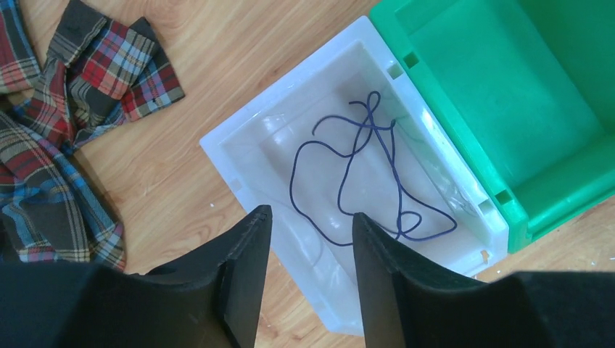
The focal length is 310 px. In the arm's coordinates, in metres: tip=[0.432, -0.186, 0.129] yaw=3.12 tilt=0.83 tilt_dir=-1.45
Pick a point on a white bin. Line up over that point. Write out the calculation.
White bin: pixel (217, 145)
Where the gripper would land: (333, 192)
Error right in the image ≈ -0.062 m
Error up in the image ≈ 0.035 m
Image right, in the arm's axes = (cos(yaw), sin(yaw)) = (cos(3.12), sin(3.12)) = (-1.000, 0.022)
Image up, in the arm's axes = (-sin(yaw), cos(yaw)) = (-0.022, -1.000)
Move = error right · image right + error up · image up = -0.062 · (-1.000, 0.022) + 0.035 · (-0.022, -1.000) = (0.061, -0.036) m
Target = tip + move = (0.432, -0.186) + (0.061, -0.036) = (0.493, -0.222) m
Distance to move = √(0.061² + (-0.036)²) = 0.071 m
Already lined up (within 0.02 m)? 0.071 ≥ 0.02, so no
